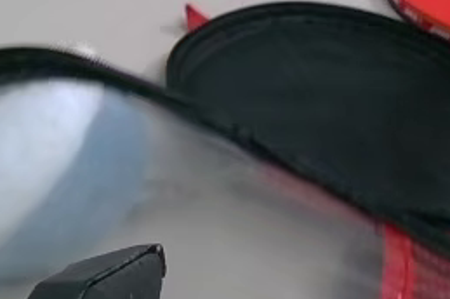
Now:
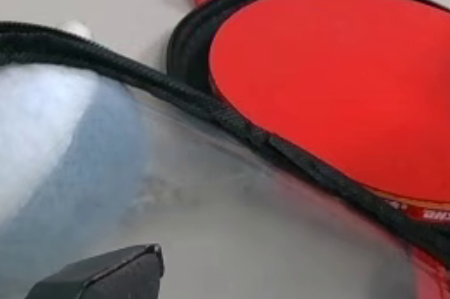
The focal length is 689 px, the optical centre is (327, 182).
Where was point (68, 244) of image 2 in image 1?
[82, 229]
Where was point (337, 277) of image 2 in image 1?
[315, 255]
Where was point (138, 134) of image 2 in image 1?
[138, 137]
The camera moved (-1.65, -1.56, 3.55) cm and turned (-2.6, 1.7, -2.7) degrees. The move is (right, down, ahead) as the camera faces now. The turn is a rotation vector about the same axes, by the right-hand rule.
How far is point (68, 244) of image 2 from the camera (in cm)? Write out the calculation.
Match in image 1: (82, 229)
Lens distortion: small
Without the rotation = (82, 229) rotated by (2.6, -1.7, 2.7) degrees = (58, 186)
Disparity in y = 186 - 244 = -58 px
Pixels from centre = 186 - 182 = 4 px
Depth = (focal length * move down - pixels from centre * move ahead) / disparity = (689 * (-1.56) - 4 * 3.55) / (-58) = (-1074.84 - 14.2) / (-58) = -1089.04 / (-58) = 18.8 cm
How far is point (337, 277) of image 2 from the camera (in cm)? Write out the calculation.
Match in image 1: (315, 255)
Lens distortion: small
Without the rotation = (315, 255) rotated by (2.6, -1.7, 2.7) degrees = (292, 222)
Disparity in y = 222 - 277 = -55 px
Pixels from centre = 222 - 182 = 40 px
Depth = (focal length * move down - pixels from centre * move ahead) / disparity = (689 * (-1.56) - 40 * 3.55) / (-55) = (-1074.84 - 142) / (-55) = -1216.84 / (-55) = 22.1 cm
